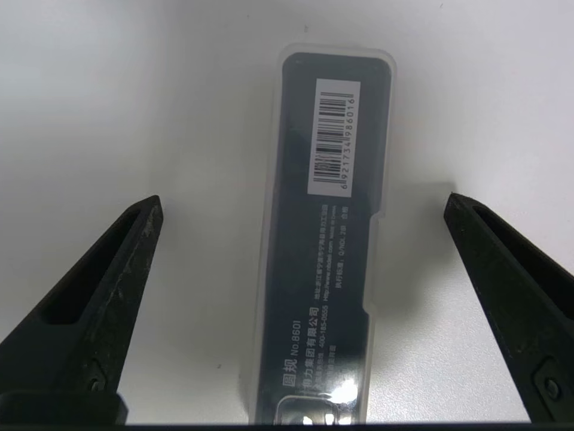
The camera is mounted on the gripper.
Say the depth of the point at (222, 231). I'd say 135 mm.
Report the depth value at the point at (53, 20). About 130 mm from the camera.
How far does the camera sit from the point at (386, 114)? Roughly 119 mm.
